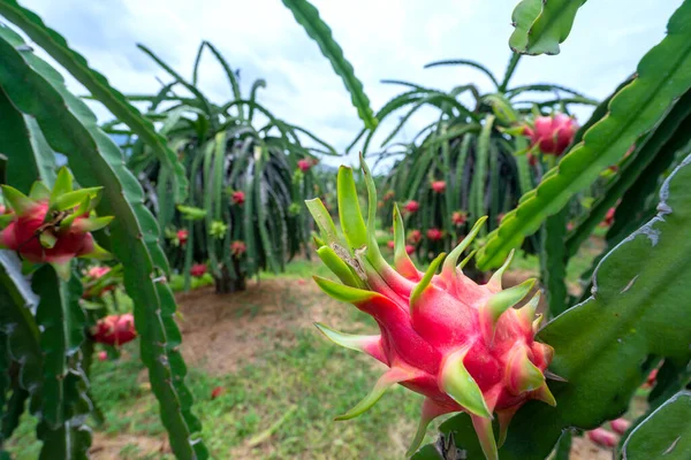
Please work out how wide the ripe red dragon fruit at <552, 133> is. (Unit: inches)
4.3 in wide.

